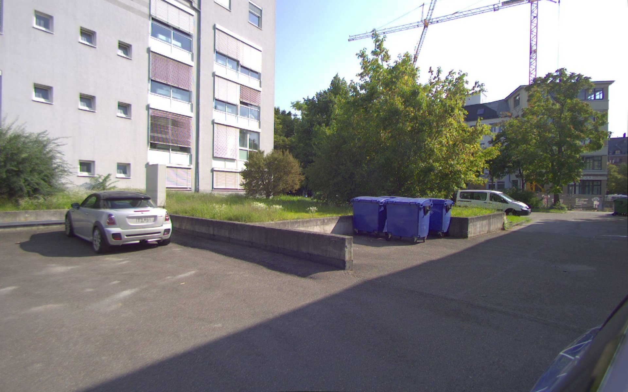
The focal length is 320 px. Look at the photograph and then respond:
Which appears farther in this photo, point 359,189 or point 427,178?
point 359,189

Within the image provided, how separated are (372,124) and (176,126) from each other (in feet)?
41.7

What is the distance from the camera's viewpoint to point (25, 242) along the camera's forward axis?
8.15 meters

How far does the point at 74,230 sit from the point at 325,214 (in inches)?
294

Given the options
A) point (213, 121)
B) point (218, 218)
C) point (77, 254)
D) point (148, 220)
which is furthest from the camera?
point (213, 121)

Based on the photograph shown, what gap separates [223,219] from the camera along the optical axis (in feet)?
28.7

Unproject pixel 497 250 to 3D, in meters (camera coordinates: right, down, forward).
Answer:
(5.16, 1.53, 8.92)

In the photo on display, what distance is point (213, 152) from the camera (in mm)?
21610

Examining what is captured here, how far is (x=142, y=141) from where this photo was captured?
1782cm

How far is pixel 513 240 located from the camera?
1060cm

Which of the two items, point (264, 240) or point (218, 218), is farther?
point (218, 218)

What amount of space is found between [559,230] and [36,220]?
20.1 m

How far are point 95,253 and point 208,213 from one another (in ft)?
10.3

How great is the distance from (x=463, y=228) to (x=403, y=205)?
118 inches

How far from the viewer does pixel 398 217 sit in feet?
33.0

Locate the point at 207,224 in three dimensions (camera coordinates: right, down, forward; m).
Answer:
(-2.86, 0.86, 9.04)

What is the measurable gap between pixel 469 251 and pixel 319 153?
978 cm

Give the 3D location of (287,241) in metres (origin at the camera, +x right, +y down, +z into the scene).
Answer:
(-0.49, 1.01, 6.92)

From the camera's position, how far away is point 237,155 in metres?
23.3

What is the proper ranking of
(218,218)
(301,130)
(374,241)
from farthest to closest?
(301,130) > (374,241) > (218,218)

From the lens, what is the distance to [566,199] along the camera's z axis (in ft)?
135

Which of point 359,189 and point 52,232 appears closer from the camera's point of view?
point 52,232

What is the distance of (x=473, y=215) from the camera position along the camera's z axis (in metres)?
11.5
